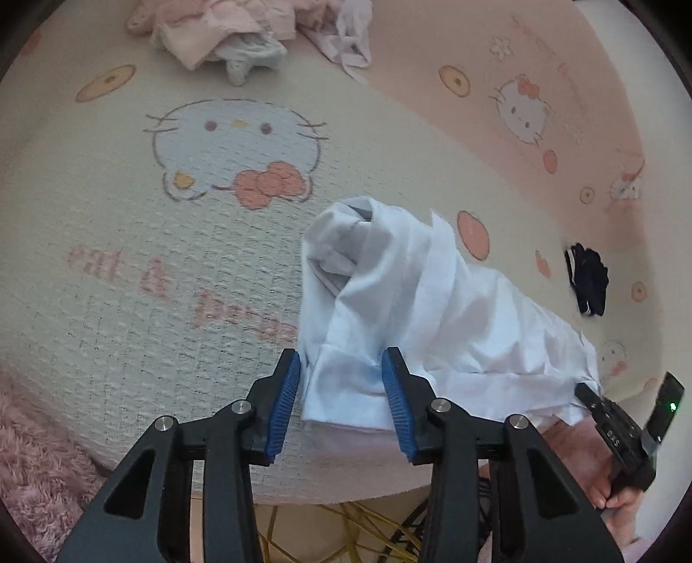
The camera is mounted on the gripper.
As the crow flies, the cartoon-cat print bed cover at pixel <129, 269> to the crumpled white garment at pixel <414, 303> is 6.2 in.
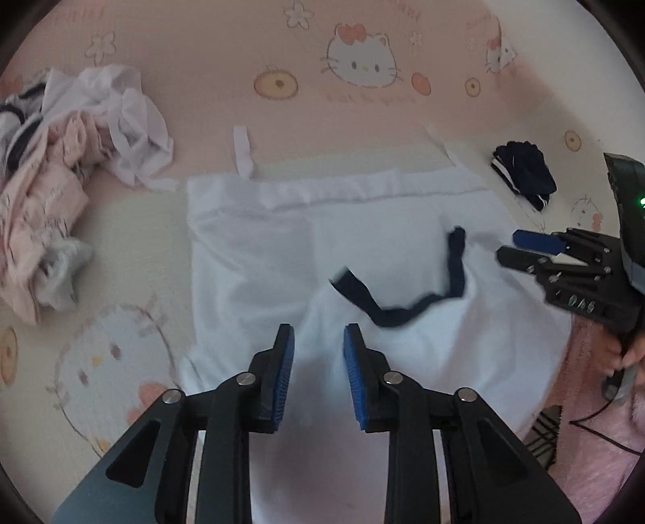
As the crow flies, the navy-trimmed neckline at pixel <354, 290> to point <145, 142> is 10.8 in.
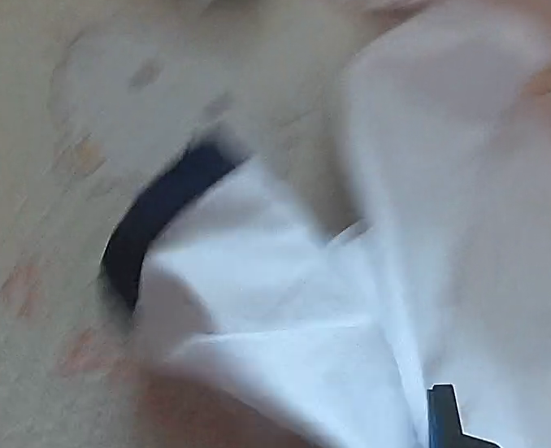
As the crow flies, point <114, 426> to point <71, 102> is 5.2 in.
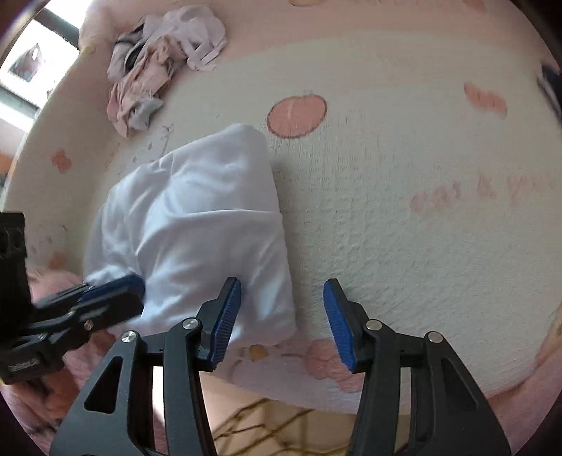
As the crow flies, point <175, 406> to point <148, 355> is 1.3 in.
